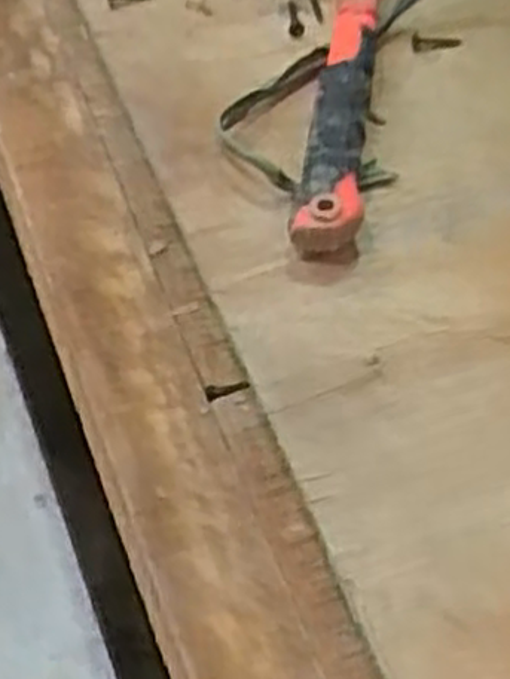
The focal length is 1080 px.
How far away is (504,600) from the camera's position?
14.93 inches

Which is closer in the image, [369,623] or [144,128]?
[369,623]

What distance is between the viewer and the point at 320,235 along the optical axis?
437mm

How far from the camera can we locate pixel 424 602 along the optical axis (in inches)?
14.93

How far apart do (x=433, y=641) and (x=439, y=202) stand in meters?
0.19

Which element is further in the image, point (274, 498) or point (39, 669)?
point (39, 669)

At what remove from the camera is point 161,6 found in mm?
523

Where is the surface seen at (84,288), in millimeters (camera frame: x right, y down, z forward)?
(-70, -21, 439)

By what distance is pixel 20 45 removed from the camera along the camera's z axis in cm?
50.4

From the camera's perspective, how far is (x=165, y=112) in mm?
481

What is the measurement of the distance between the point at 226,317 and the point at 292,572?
10.8cm

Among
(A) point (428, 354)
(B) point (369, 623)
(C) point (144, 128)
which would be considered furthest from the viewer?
(C) point (144, 128)

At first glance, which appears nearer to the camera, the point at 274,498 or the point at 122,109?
the point at 274,498

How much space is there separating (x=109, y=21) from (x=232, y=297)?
16.5 cm

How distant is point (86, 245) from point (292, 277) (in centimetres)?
8.8

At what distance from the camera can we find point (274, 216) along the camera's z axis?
456 mm

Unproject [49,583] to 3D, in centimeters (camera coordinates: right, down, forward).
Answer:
(-9.3, 11.1, 48.1)

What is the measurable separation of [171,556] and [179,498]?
22mm

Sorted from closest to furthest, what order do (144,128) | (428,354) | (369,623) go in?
(369,623) < (428,354) < (144,128)

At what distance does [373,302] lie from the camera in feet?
1.44

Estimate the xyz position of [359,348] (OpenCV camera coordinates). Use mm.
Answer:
(41, 4, 426)

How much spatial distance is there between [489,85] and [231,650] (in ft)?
0.95

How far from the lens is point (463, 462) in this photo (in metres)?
0.41
